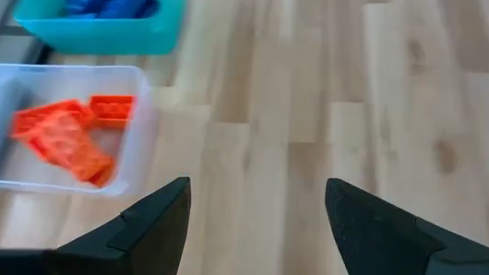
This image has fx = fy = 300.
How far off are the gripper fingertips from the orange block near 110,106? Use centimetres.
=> 26.7 centimetres
